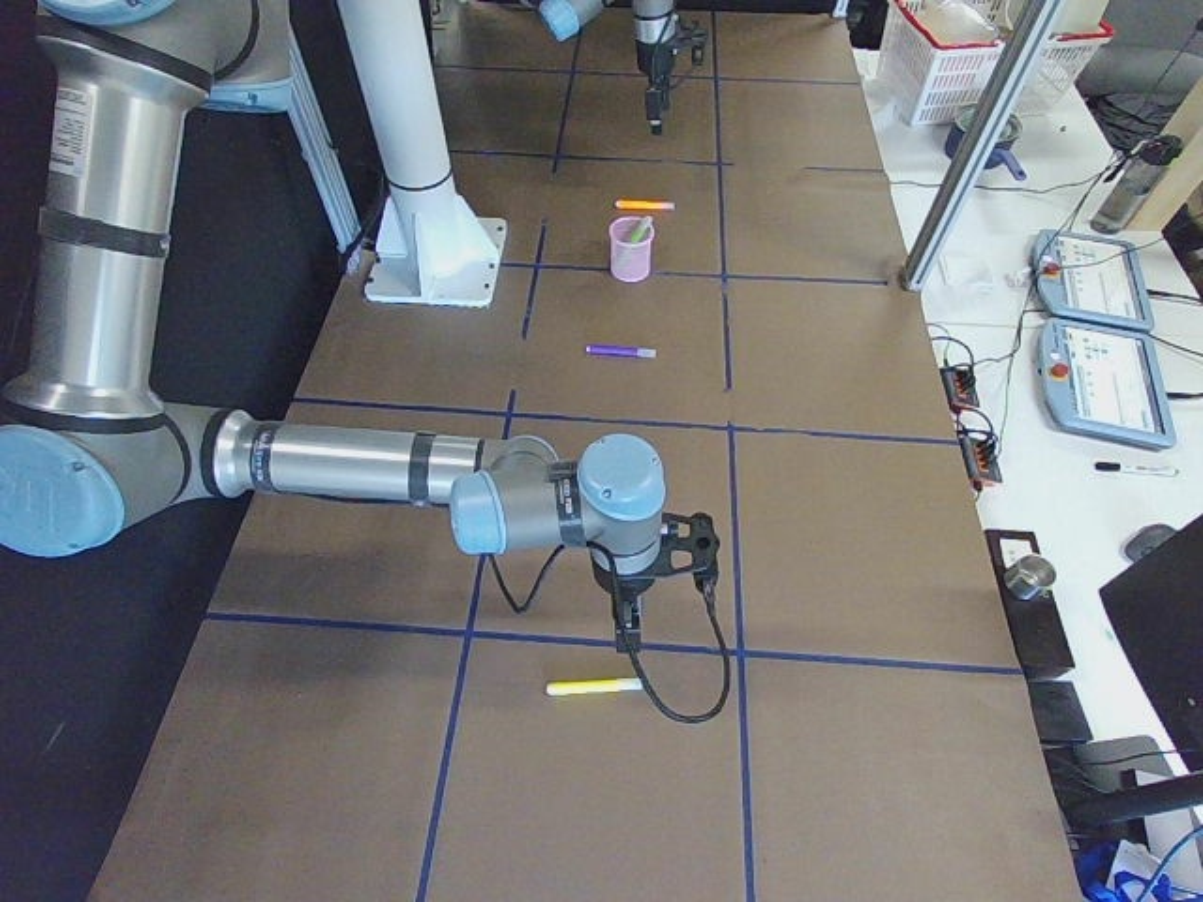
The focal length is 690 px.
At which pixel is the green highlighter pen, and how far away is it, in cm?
(643, 226), 142.5 cm
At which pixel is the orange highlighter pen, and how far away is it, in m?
(623, 203), 1.600 m
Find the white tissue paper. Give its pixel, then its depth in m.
(955, 267), 1.623 m
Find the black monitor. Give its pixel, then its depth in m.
(1153, 606), 0.914 m
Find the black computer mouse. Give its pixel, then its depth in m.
(1143, 540), 1.195 m
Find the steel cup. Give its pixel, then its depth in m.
(1027, 575), 1.082 m
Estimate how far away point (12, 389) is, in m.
0.563
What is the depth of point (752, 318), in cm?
139.6
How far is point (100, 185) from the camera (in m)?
0.541
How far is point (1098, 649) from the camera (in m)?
1.116
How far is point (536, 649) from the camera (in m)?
1.010
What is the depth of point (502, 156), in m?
1.708
